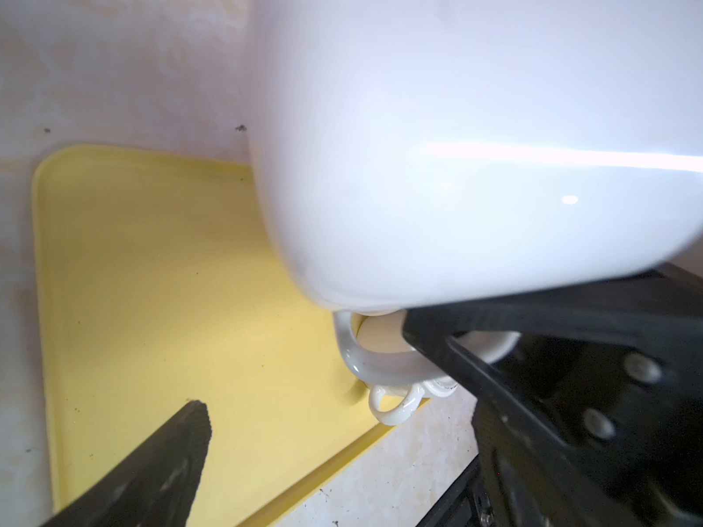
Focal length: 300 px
Looking through the camera, the spot at 135,412 is about 18.6 centimetres away.
Measured in 3D, the distance from the spot at 17,27 to the spot at 525,476 is 36.0 centimetres.
The real-world distance between the spot at 322,363 and the spot at 506,467 is approximately 21.6 centimetres.
The distance separating the spot at 229,269 and the spot at 38,218 is roughly 11.9 centimetres.
